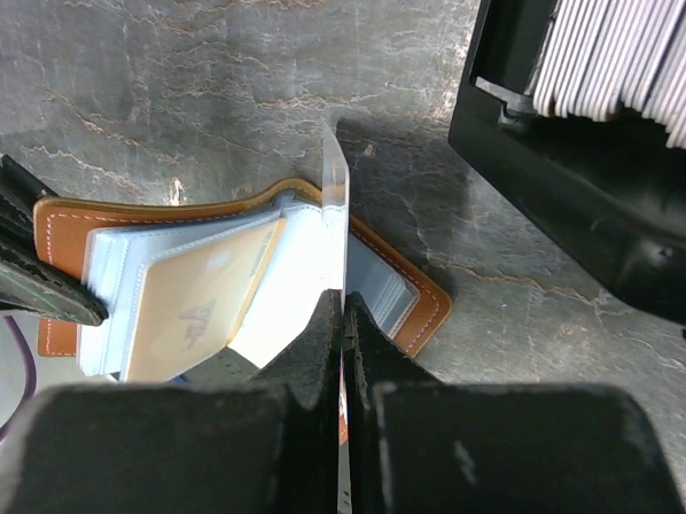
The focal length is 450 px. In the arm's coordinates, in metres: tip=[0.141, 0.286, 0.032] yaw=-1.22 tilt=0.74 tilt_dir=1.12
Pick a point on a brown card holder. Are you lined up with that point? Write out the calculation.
Brown card holder: at (64, 219)
Going straight down, the gripper lands at: (377, 276)
Gap right in the picture ≈ -0.052 m
Gap up in the picture ≈ 0.035 m
Picture right, in the arm's axes = (cos(yaw), sin(yaw)) = (cos(-1.22), sin(-1.22)) = (0.344, -0.939)
Picture up, in the arm's axes = (-sin(yaw), cos(yaw)) = (0.939, 0.344)
Move = gap right × picture right + gap up × picture up = -0.052 × (0.344, -0.939) + 0.035 × (0.939, 0.344) = (0.015, 0.061) m
New position = tip + move = (0.141, 0.286) + (0.015, 0.061) = (0.156, 0.347) m
Distance to move = √(0.015² + 0.061²) = 0.063 m
Lined up (within 0.02 m)? 0.063 ≥ 0.02, so no
